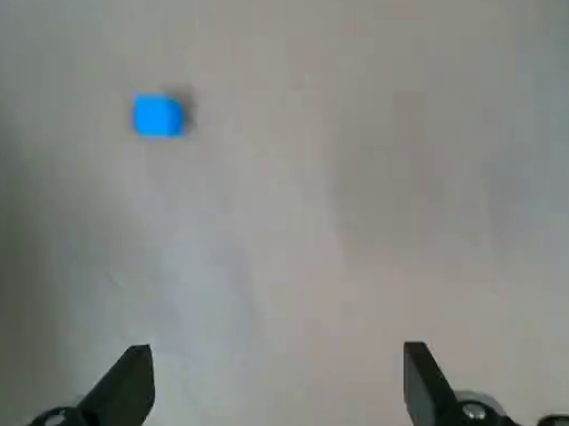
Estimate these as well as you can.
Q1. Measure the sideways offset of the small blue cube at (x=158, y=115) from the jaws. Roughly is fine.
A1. 7 centimetres to the left

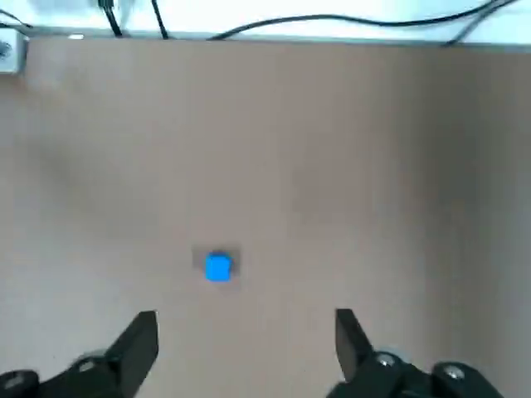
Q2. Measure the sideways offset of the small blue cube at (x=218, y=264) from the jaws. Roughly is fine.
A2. 4 centimetres to the left

